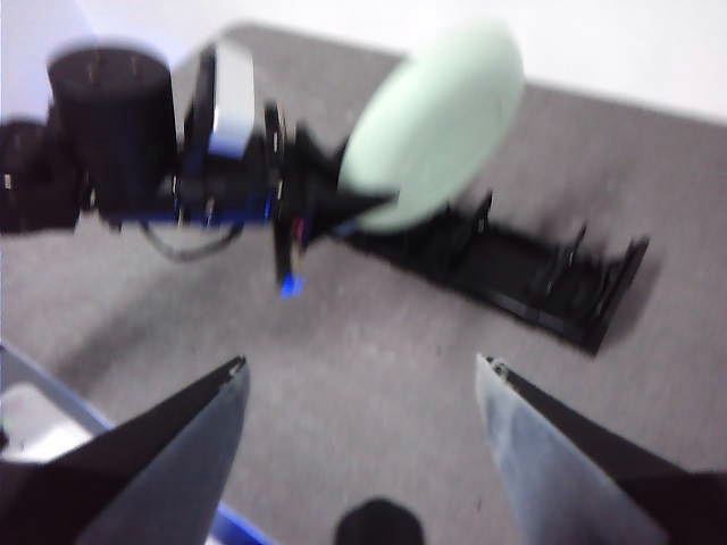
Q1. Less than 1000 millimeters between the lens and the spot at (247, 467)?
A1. Yes.

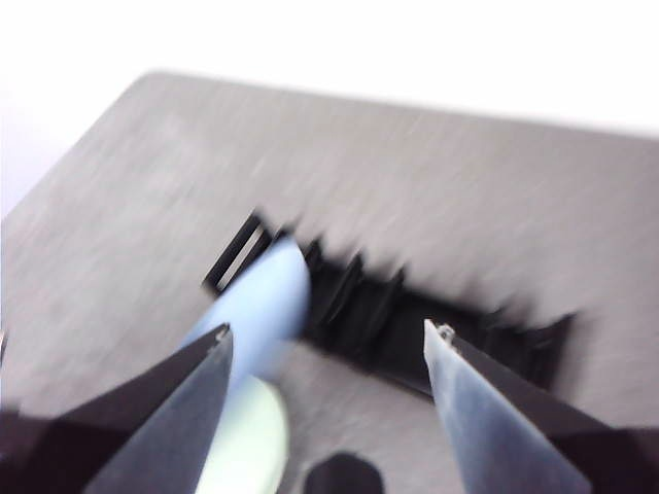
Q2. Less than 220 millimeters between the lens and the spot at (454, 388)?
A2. Yes.

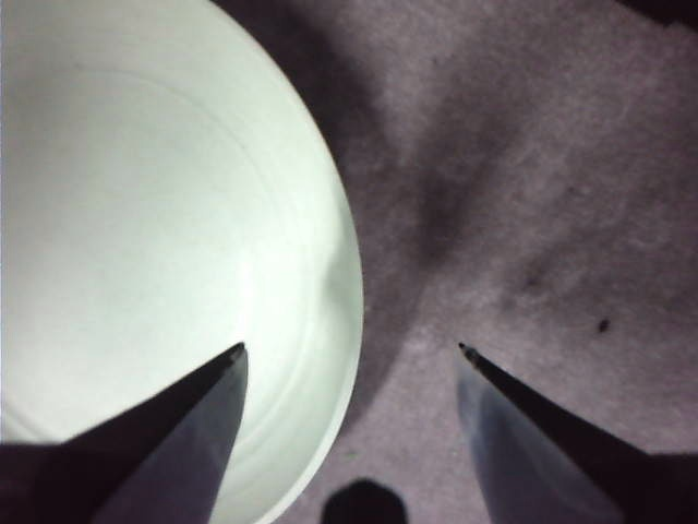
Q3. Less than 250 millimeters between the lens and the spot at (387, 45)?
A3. Yes.

